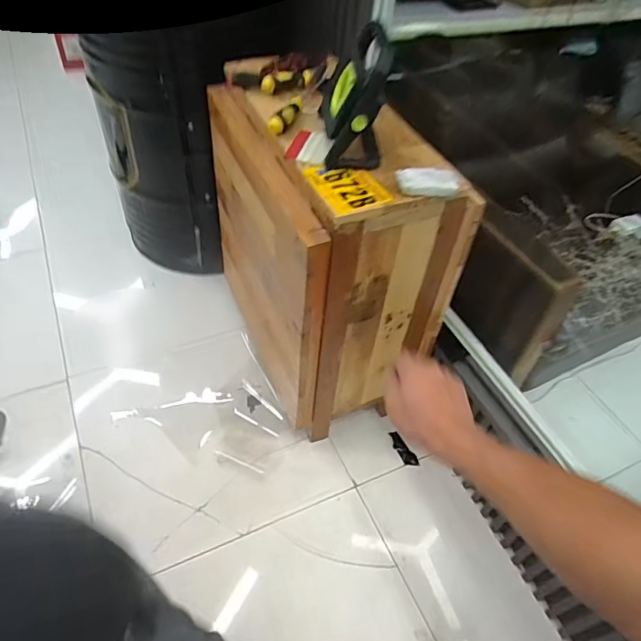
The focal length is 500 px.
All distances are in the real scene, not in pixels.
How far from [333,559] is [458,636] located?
0.299 metres

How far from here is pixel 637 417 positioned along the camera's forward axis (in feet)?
4.943

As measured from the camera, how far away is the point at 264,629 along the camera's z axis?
1.076m

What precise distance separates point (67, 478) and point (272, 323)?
2.053 ft

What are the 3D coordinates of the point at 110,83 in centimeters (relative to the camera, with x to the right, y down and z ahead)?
(-54.4, -61.3, 130.3)

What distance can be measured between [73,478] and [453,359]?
96.4 cm

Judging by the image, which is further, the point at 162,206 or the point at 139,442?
the point at 162,206

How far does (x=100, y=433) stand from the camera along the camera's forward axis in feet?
4.367

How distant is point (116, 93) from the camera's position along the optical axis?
1.313 m

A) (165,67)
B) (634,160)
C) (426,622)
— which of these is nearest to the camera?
(426,622)

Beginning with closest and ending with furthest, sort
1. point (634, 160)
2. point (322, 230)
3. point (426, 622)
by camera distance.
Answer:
point (322, 230) < point (426, 622) < point (634, 160)

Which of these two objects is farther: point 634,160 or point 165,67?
point 634,160

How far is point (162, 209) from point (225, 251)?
10.79 inches

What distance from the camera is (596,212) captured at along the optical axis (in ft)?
5.144

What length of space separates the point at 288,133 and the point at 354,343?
44.5cm

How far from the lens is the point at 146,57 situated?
1.229 m

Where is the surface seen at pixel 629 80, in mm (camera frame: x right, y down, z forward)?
(822, -636, 1339)

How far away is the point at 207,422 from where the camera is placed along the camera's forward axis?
1.370m

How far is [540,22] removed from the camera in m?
1.530

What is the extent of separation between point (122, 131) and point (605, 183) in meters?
1.423

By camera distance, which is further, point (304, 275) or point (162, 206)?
point (162, 206)

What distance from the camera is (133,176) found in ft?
5.044

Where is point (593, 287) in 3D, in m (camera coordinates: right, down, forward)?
(0.743, -0.089, 1.375)
